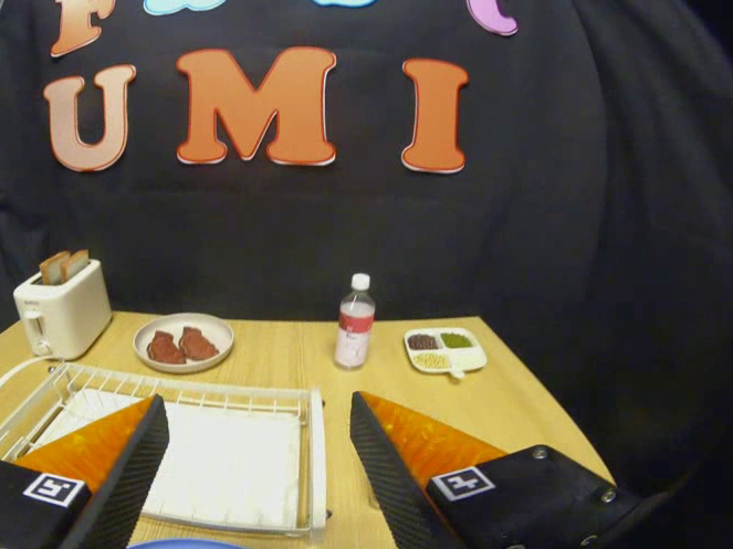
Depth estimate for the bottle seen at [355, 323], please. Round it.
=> about 0.57 m
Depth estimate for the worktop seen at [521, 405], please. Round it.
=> about 0.53 m
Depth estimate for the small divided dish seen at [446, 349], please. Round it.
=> about 0.67 m
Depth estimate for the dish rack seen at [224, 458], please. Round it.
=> about 0.37 m
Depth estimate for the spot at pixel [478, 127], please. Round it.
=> about 0.74 m
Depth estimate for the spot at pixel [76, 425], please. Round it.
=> about 0.33 m
